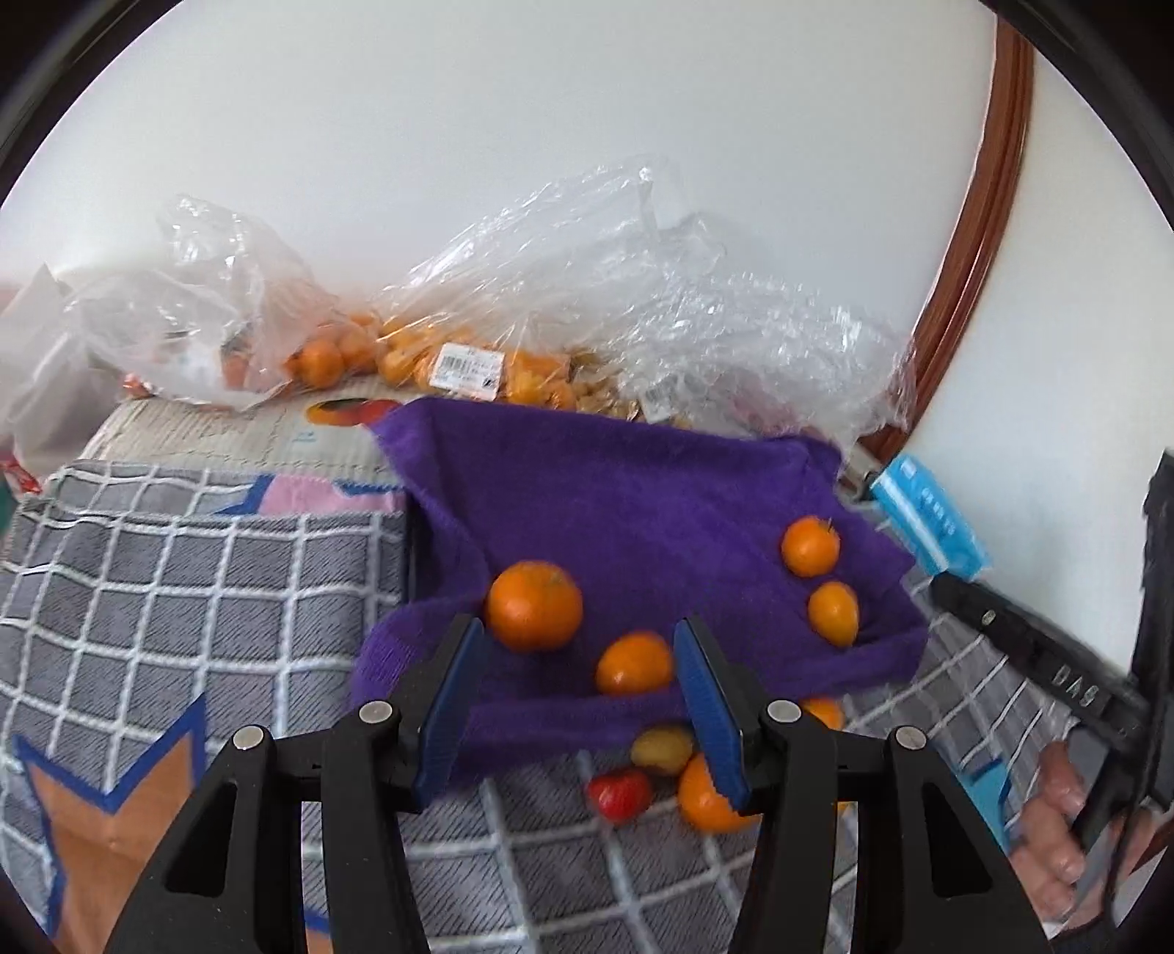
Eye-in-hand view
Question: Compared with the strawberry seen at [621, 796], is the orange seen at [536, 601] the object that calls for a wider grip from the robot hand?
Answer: yes

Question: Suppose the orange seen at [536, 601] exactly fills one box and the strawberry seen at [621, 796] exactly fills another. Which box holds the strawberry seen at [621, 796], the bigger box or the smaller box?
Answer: the smaller box

